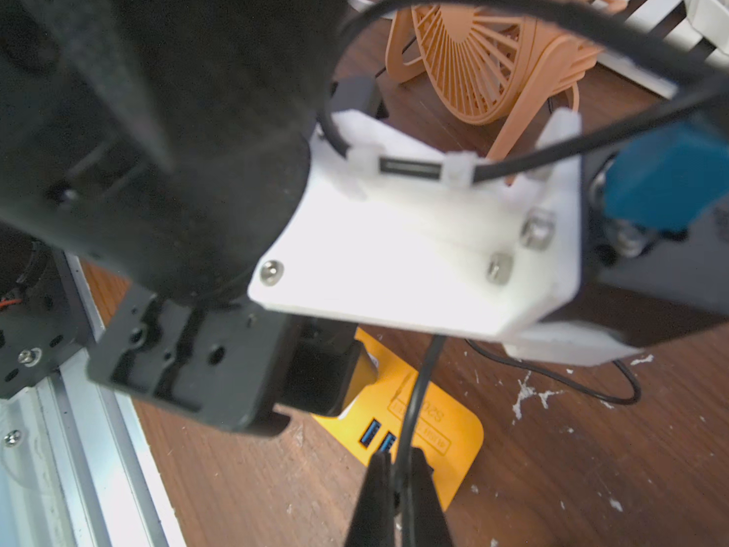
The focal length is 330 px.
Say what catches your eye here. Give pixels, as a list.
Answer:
- thin black cord (419, 387)

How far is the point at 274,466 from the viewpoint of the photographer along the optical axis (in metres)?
0.197

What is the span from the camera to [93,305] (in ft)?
0.897

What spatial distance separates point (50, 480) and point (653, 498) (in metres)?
0.354

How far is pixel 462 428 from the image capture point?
0.507 feet

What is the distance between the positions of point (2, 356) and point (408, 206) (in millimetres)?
346

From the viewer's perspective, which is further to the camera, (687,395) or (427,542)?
(687,395)

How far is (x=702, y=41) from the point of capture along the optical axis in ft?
0.732

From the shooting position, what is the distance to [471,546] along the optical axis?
0.522 feet

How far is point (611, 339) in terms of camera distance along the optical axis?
2.73 inches

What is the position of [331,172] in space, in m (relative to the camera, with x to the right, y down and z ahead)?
(-0.008, -0.023, 0.081)

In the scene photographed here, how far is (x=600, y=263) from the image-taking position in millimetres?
54

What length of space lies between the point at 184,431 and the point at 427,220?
0.725ft

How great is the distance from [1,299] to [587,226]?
1.284 ft

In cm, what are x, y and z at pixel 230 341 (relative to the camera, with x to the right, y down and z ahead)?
(-3.1, 1.5, 7.8)

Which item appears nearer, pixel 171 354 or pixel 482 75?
pixel 171 354

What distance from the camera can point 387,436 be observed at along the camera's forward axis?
0.528 ft

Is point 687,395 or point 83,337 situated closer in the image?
point 687,395
